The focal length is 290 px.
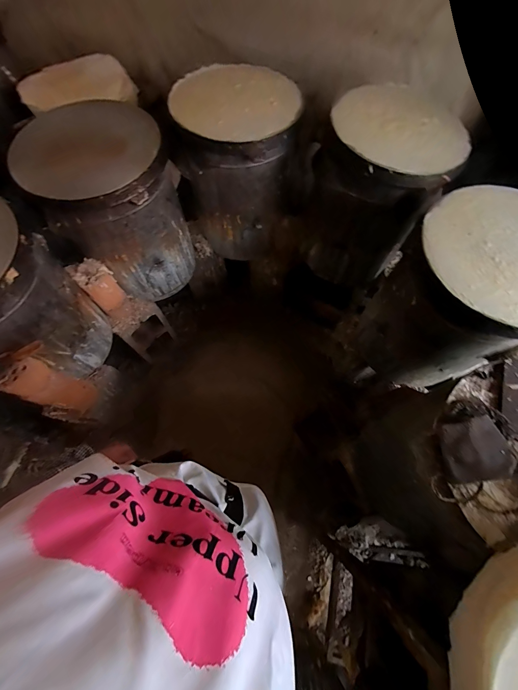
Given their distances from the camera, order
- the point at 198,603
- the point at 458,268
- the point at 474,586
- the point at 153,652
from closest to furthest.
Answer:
1. the point at 153,652
2. the point at 198,603
3. the point at 474,586
4. the point at 458,268

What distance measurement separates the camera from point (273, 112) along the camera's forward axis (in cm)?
82.8

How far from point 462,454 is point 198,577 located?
0.45 metres

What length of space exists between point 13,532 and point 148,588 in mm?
106

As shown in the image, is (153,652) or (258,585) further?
(258,585)

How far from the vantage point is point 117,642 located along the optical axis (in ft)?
0.57

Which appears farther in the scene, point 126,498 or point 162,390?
point 162,390

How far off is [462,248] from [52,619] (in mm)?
850

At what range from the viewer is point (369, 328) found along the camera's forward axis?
1.00 m

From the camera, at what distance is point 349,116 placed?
80.7cm

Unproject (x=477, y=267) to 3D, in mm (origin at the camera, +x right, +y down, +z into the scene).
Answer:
(482, -170, 646)

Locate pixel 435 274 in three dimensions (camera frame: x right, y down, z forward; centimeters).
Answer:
(38.9, -15.6, 64.5)

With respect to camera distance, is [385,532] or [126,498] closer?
[126,498]

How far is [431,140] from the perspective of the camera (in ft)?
2.62

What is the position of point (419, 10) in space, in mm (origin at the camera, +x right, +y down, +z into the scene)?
(467, -972, 850)

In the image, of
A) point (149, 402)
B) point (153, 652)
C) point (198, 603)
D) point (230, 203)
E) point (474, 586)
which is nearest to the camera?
point (153, 652)

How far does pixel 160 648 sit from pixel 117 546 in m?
0.08

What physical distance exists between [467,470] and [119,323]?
1.15m

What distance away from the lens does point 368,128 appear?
80.4 centimetres

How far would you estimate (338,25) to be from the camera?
3.064 feet

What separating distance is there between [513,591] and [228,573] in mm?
362

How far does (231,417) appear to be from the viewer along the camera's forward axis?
59.24 inches

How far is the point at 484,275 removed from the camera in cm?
63.8
